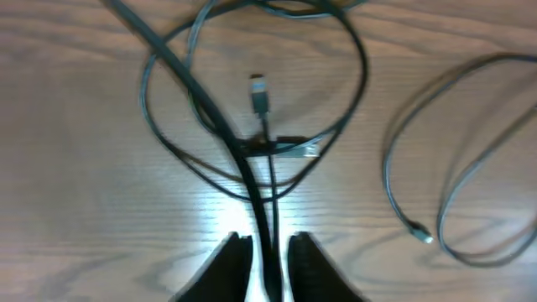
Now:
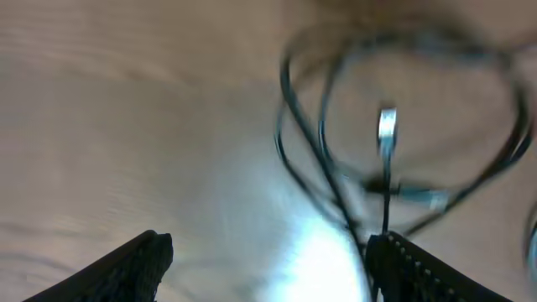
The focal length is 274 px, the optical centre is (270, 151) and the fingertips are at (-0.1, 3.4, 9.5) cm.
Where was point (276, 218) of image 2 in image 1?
[167, 201]
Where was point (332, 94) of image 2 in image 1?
[196, 54]
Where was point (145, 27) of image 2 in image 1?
out of view
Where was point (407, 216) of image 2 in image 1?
[290, 170]
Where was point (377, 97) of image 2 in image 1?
[243, 60]
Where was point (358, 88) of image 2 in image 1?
[222, 53]
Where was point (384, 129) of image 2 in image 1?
[257, 95]
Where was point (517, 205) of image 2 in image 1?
[372, 141]
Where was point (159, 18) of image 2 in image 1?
out of view
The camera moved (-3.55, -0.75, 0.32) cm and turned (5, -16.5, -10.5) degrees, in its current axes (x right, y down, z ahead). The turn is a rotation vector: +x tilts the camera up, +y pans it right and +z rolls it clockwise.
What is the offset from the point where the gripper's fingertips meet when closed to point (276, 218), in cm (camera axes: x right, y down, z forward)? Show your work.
Same point in image 1: (167, 201)
Lens distortion: small
Corrected for the turn = (167, 201) rotated by (-5, 16.5, 10.5) degrees = (240, 210)
Parallax in x = 240 - 276 = -36 px
Pixels from centre = 240 - 270 = -30 px
Depth = (focal length * move right - pixels from centre * move ahead) / parallax = (274 * (-3.55) - (-30) * 0.32) / (-36) = (-972.7 - (-9.6)) / (-36) = -963.1 / (-36) = 26.8 cm
Right of the camera = (x - centre x) * depth / focal length = (276 - 270) * 26.8 / 274 = 0.6 cm
Down from the camera = (y - centre y) * depth / focal length = (218 - 151) * 26.8 / 274 = 6.6 cm
From the fingertips = (right, down, depth) - fingertips = (0.6, 6.6, 26.8) - (-0.1, 3.4, 9.5) = (0.7, 3.2, 17.3) cm
If I closed now, would that point be between the fingertips? no
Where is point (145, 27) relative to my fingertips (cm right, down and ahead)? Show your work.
Same point in image 1: out of view, so can't triangulate
Estimated depth ≈ 25.8 cm
Right of the camera ≈ -11.9 cm
Down from the camera ≈ -11.8 cm
From the fingertips = (right, down, depth) - fingertips = (-11.9, -11.8, 25.8) - (-0.1, 3.4, 9.5) = (-11.8, -15.2, 16.3) cm
If I closed now, would that point be between the fingertips? no
